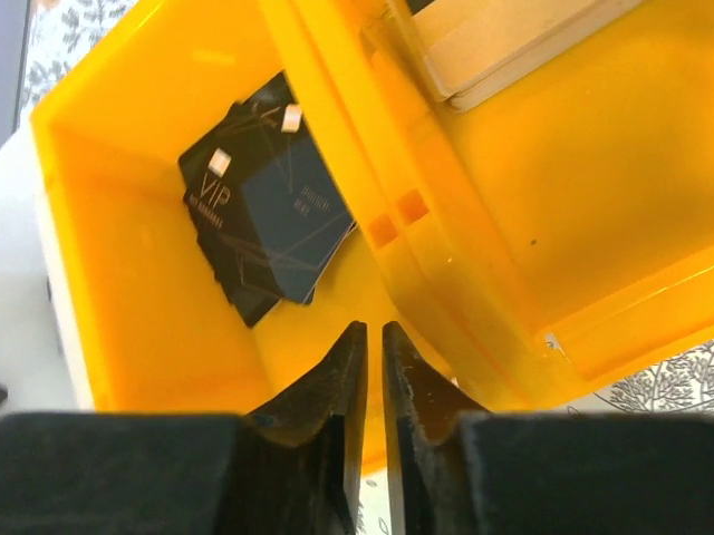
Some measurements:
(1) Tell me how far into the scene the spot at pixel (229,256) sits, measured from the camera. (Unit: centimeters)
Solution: 22.1
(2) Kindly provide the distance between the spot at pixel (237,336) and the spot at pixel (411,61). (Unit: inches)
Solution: 5.3
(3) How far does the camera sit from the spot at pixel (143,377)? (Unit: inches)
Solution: 6.7
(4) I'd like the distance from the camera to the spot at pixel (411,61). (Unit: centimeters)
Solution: 18.6
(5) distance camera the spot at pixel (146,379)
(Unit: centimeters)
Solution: 17.0
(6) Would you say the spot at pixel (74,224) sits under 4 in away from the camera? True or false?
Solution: false
